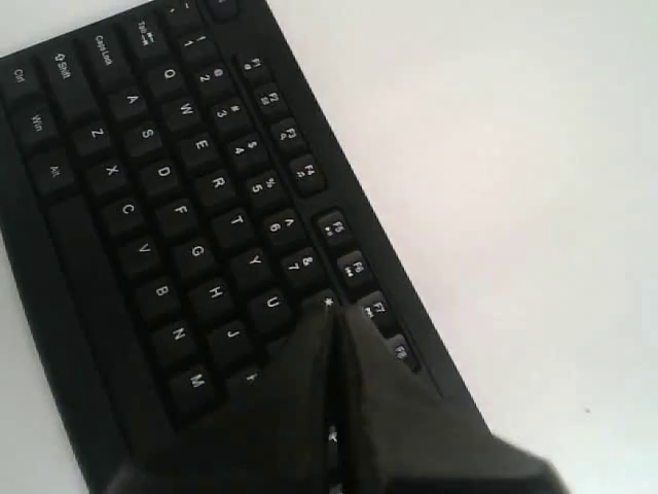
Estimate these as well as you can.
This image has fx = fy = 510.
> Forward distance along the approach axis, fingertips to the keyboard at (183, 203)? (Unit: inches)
3.9 inches
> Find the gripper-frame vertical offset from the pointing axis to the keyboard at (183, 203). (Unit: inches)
0.4 inches up
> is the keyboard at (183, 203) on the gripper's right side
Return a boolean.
false
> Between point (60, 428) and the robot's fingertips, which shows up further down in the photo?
point (60, 428)
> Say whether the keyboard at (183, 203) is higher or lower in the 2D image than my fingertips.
higher
